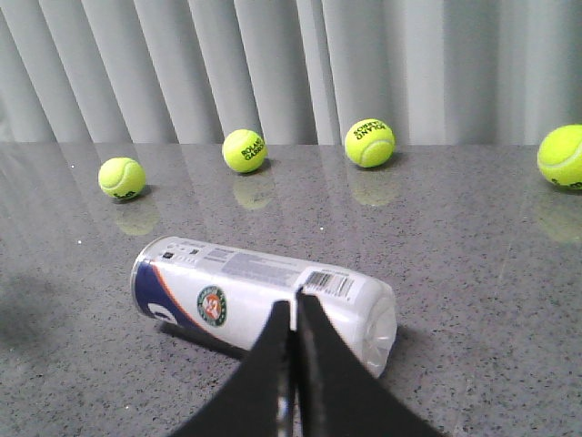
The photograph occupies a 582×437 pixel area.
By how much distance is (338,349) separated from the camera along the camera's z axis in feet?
0.284

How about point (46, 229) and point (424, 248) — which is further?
point (46, 229)

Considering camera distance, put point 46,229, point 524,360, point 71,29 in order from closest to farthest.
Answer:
point 524,360 < point 46,229 < point 71,29

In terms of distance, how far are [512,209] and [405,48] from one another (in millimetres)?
289

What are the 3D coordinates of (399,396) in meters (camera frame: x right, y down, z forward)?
(0.073, 0.123, 0.295)

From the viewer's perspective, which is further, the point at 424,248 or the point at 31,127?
the point at 31,127

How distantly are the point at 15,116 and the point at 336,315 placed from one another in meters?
1.136

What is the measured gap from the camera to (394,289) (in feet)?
1.286

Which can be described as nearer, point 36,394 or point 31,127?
point 36,394

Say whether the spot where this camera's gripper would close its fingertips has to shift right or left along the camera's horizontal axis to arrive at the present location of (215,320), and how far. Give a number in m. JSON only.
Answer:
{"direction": "left", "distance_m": 0.055}

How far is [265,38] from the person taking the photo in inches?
28.35

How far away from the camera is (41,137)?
44.45 inches

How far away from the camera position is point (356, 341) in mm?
266

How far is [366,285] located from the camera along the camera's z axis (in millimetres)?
287

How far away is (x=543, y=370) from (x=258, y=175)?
480 mm

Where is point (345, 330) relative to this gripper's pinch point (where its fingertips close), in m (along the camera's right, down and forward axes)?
(0.031, 0.041, 0.152)

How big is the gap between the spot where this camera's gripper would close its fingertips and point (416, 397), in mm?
213

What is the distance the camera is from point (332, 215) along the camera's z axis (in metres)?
0.533

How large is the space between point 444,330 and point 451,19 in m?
0.425

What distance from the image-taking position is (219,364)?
0.350 metres

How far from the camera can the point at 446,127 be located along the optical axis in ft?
2.155

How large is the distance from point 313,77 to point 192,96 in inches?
11.19

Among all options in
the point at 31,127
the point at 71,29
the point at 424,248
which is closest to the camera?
the point at 424,248

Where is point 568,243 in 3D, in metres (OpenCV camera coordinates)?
(0.251, 0.032, 0.405)

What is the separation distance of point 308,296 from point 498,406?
0.745ft

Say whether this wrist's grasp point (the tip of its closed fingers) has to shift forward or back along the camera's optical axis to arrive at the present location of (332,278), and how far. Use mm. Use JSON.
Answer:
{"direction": "forward", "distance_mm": 182}

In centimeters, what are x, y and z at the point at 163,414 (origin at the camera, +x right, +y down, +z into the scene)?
(-8.8, 14.5, 31.7)
